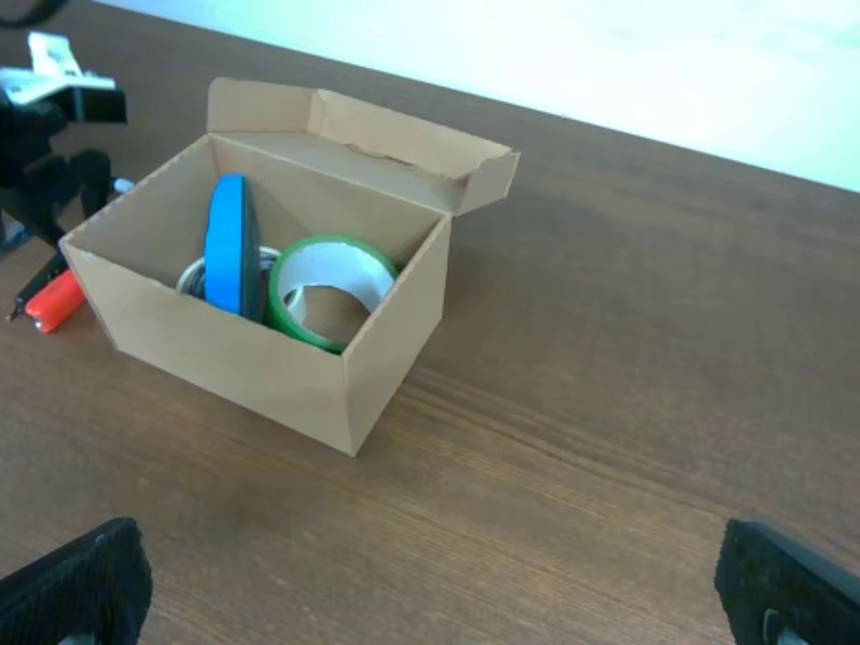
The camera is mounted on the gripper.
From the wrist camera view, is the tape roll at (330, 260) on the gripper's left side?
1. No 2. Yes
2
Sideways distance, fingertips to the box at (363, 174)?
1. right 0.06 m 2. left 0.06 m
2
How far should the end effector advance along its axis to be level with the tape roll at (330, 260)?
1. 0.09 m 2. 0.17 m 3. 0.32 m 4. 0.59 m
3
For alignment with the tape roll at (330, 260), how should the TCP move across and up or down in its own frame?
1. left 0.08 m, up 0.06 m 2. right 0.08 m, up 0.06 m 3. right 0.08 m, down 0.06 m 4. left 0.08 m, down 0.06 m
4
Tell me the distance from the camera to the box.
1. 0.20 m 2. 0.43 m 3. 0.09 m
2
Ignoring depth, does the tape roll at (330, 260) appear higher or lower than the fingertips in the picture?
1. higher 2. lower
1
